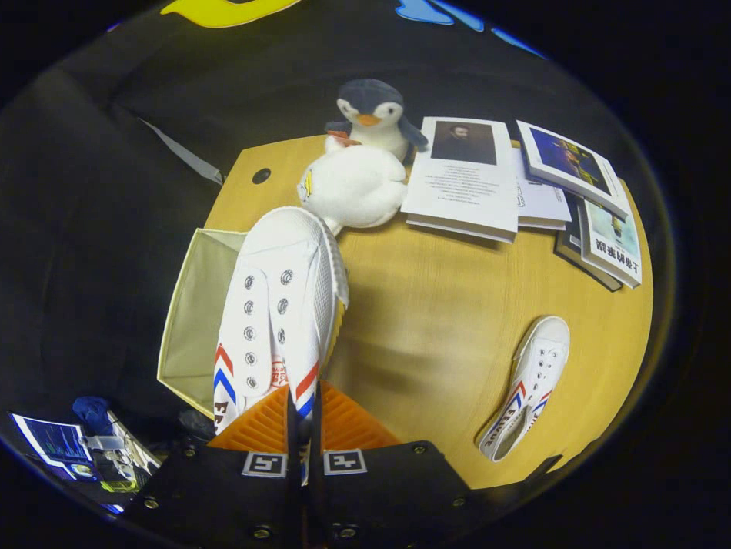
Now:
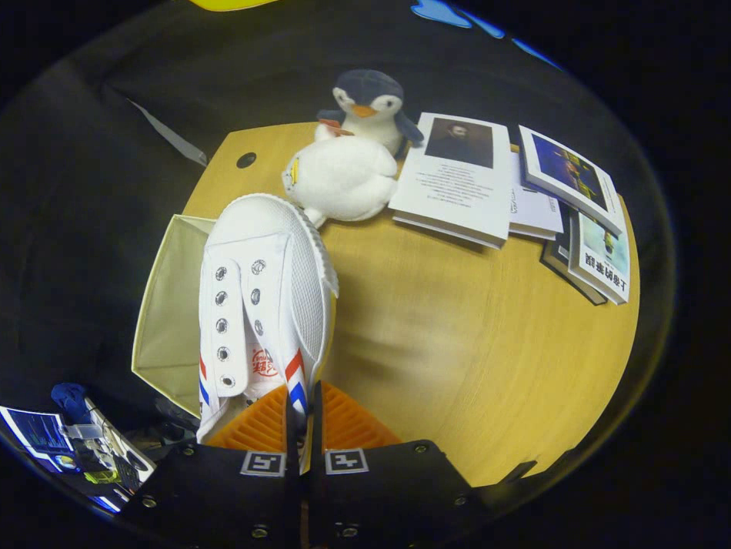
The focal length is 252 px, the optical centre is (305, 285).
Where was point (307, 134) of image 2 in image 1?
[317, 146]
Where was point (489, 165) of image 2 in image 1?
[493, 162]
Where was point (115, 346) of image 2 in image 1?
[139, 360]
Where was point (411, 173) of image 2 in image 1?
[419, 177]
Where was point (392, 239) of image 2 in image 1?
[407, 242]
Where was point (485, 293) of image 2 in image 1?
[501, 289]
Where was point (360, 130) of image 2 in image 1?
[367, 139]
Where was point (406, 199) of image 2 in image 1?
[417, 201]
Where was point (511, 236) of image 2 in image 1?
[521, 229]
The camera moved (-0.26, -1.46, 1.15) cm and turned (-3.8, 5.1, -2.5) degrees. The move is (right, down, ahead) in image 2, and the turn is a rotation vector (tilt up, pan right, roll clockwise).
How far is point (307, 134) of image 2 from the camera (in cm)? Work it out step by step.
Same point in image 1: (317, 146)
Lens distortion: too large to triangulate
Depth ≈ 52.4 cm
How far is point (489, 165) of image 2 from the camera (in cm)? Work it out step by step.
Same point in image 1: (493, 162)
Lens distortion: too large to triangulate
Depth ≈ 25.9 cm
